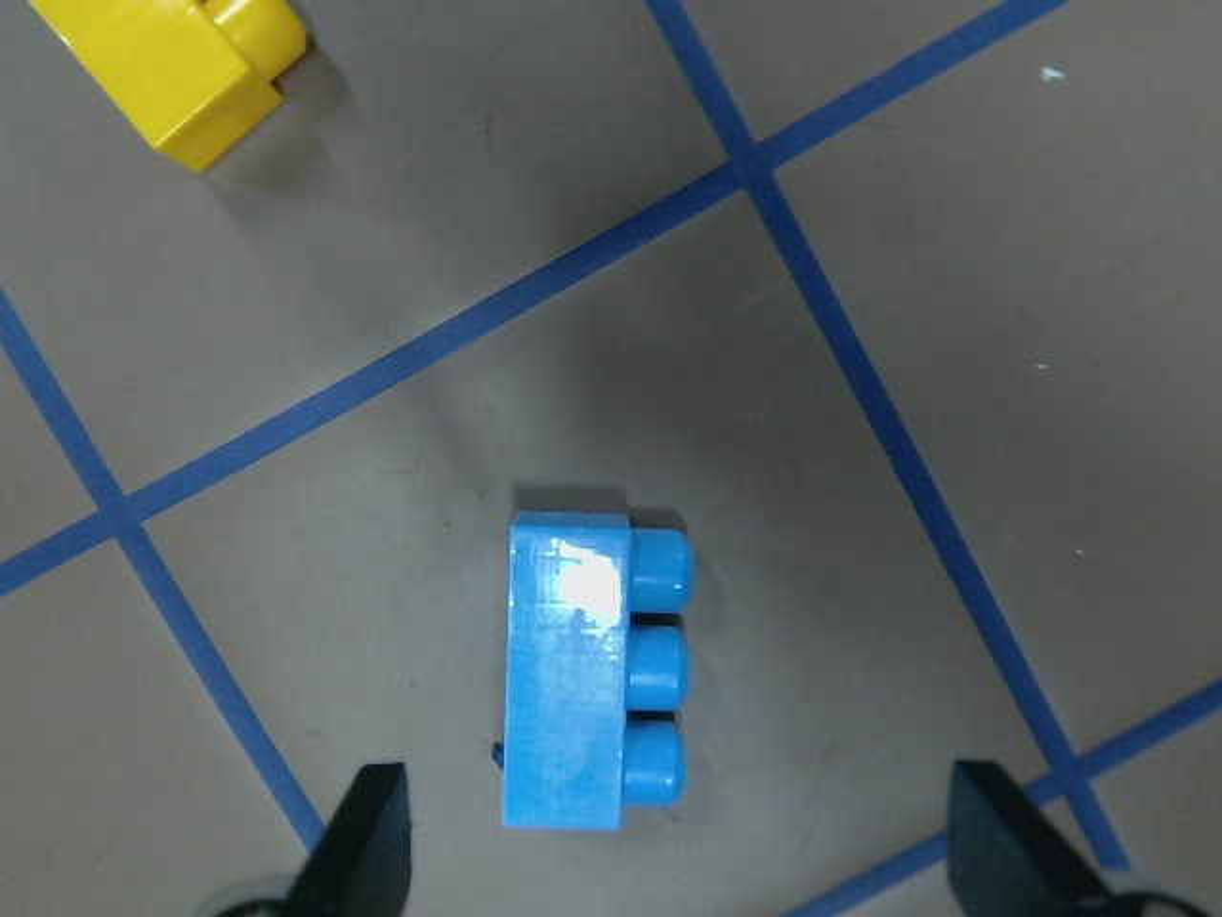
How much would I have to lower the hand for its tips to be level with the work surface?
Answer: The tool tip's height over the work surface is 14.2 cm.
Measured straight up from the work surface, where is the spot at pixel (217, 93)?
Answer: Measured up from the work surface, the spot at pixel (217, 93) is at 2.9 cm.
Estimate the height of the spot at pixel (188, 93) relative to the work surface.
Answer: The spot at pixel (188, 93) is 3.0 cm above the work surface.
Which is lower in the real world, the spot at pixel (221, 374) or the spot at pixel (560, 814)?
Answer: Of the spot at pixel (221, 374) and the spot at pixel (560, 814), the spot at pixel (221, 374) is lower.
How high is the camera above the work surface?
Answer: The camera is 29.6 cm above the work surface.
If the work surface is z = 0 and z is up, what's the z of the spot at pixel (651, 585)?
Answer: The spot at pixel (651, 585) is 2.6 cm above the work surface.
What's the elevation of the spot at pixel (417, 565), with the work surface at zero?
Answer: Relative to the work surface, the height of the spot at pixel (417, 565) is 0.0 cm.
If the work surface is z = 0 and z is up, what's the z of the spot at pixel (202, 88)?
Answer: Relative to the work surface, the height of the spot at pixel (202, 88) is 2.9 cm.
